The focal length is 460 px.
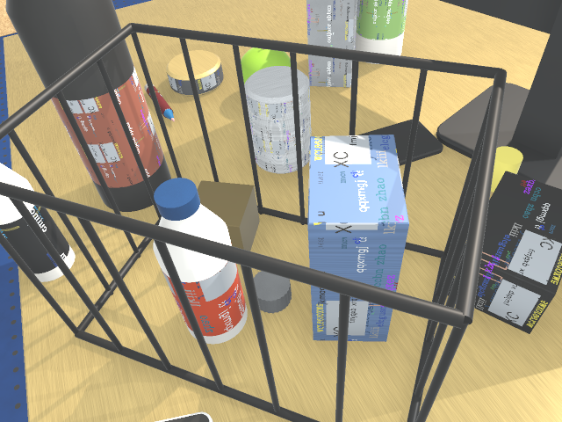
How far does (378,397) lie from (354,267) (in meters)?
0.12

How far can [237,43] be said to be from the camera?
0.38m

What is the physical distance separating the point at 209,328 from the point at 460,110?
0.44 m

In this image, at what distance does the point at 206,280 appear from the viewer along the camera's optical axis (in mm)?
355

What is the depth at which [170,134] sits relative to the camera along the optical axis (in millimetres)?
647

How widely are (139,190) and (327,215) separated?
298 millimetres

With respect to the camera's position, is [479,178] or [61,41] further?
[61,41]

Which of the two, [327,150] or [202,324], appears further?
[202,324]

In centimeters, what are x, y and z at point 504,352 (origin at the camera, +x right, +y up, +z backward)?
(19.3, -12.2, -39.9)

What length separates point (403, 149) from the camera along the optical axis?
0.58 meters

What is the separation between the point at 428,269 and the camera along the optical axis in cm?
46.3

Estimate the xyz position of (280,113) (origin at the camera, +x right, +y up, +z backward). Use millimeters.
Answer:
(0, 106, -505)

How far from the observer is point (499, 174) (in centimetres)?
50.8

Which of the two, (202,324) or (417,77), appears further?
(417,77)

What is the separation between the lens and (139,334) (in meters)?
0.44

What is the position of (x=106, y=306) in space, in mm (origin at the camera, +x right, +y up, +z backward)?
(-174, -95, -461)

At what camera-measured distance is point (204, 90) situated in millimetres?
703

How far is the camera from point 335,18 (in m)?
0.62

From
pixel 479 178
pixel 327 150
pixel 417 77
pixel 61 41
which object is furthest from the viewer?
pixel 417 77

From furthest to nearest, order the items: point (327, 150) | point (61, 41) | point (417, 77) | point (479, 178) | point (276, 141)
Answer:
point (417, 77) → point (276, 141) → point (61, 41) → point (327, 150) → point (479, 178)

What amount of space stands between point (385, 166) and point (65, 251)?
13.68 inches

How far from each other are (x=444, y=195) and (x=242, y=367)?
0.30 m

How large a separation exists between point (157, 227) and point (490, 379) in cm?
30.8
